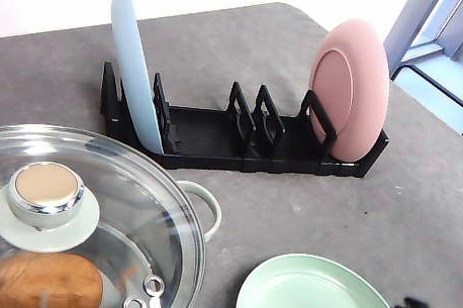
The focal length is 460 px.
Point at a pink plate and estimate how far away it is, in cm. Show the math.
Pixel: (350, 77)
Edges: (349, 20), (349, 161)
Size in pixels = 161 - 20 = 141 px
True size: about 19.4 cm
Distance = focal length * true size / size in pixels = 460 * 19.4 / 141 = 63.3 cm
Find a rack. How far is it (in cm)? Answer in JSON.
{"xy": [236, 137], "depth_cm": 70.2}
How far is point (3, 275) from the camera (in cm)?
36.3
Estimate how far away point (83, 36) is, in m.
0.785
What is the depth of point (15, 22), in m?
0.725
